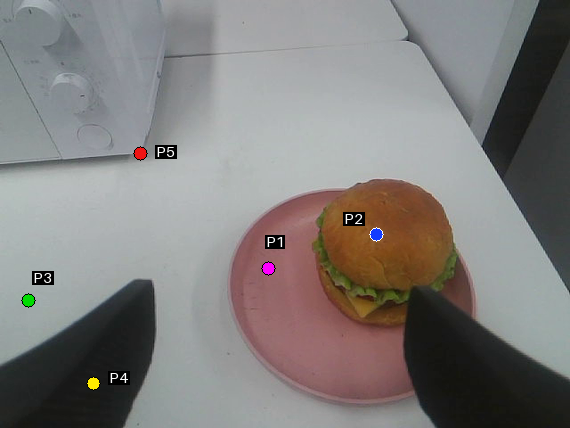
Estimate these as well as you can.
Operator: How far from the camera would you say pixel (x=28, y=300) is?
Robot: Pixel (x=28, y=300) sits 16.6 in from the camera.
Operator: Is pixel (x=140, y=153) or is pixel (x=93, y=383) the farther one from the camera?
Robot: In this photo, of pixel (x=140, y=153) and pixel (x=93, y=383), the more distant one is pixel (x=140, y=153).
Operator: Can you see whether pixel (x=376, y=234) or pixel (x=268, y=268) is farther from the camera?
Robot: Of pixel (x=376, y=234) and pixel (x=268, y=268), the more distant from the viewpoint is pixel (x=268, y=268).
